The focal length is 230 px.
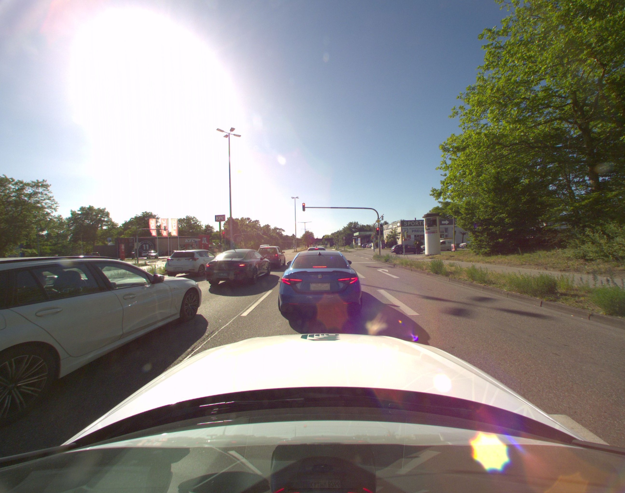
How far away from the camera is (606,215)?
9236 mm

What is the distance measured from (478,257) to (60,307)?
58.7 feet

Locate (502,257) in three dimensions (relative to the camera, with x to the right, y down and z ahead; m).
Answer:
(10.78, 0.69, 13.61)

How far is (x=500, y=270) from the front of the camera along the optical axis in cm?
1044

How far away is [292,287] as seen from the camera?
15.6ft

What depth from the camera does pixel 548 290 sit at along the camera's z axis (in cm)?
615

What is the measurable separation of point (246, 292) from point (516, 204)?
55.7 ft

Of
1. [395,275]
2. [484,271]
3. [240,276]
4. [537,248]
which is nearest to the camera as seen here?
[240,276]

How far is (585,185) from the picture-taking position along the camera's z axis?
1156 cm

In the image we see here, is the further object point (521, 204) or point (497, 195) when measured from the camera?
point (497, 195)

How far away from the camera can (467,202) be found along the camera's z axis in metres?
15.9

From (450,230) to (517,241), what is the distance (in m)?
45.2

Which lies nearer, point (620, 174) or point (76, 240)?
point (620, 174)

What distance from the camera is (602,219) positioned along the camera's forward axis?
9.27 m

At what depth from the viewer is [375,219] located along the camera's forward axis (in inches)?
973

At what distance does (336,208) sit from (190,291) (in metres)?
21.0

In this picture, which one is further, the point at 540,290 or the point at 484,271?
the point at 484,271

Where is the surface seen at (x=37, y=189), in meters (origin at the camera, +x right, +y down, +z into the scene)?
(-25.81, -5.12, 21.62)

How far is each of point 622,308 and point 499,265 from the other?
856cm

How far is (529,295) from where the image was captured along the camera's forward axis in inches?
246

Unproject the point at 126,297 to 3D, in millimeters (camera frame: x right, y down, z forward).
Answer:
(-2714, 734, 3340)

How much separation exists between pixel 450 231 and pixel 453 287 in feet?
176

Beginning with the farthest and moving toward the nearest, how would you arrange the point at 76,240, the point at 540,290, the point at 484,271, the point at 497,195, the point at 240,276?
the point at 76,240, the point at 497,195, the point at 484,271, the point at 240,276, the point at 540,290
